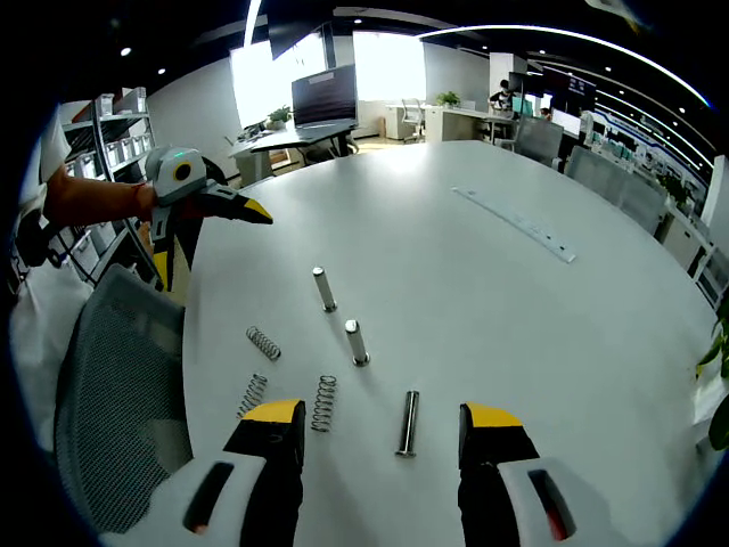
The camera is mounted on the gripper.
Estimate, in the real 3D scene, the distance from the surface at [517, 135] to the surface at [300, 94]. 2.116 m
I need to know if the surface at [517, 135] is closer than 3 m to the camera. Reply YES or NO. YES
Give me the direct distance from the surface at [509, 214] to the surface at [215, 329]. 0.527 m
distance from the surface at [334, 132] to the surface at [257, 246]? 0.516 m
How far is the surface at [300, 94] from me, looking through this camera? 0.708 m
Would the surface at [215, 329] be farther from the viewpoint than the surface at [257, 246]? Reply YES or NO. NO
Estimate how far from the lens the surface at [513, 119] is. 2.608 m
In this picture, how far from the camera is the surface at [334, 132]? 0.653 m
